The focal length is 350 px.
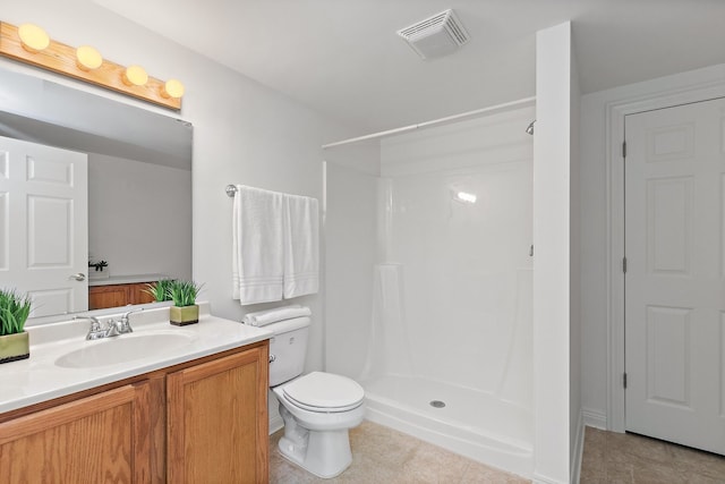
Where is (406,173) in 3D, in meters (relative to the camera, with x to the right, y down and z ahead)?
(0.39, -0.60, 3.10)

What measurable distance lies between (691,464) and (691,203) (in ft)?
4.84

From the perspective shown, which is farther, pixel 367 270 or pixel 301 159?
pixel 367 270

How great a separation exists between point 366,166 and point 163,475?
8.21 feet

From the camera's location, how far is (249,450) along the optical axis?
1.44 meters

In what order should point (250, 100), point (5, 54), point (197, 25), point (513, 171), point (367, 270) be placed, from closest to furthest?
point (5, 54)
point (197, 25)
point (250, 100)
point (513, 171)
point (367, 270)

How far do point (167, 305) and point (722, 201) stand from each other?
3.08 meters

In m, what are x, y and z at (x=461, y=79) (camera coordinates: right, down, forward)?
(0.59, -0.97, 2.10)

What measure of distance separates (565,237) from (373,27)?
1.29 meters

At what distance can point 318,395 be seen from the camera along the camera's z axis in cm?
183

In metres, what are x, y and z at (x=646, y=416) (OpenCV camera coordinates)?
(1.80, 1.11, 2.22)

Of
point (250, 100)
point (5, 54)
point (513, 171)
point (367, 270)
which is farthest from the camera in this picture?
point (367, 270)

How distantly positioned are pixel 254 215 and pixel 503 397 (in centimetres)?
216

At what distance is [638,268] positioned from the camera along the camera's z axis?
2.24 metres

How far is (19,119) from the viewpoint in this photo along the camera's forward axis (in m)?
1.30

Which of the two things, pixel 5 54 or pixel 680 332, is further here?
pixel 680 332

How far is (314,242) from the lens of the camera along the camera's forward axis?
2.40 meters

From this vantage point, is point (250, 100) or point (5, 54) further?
point (250, 100)

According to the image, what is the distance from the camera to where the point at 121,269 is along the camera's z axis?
158 cm

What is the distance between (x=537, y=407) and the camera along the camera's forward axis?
1644 millimetres

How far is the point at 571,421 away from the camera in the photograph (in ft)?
5.48

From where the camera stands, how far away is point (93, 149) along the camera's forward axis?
4.90 feet

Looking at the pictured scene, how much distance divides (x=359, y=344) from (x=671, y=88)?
2.73 m
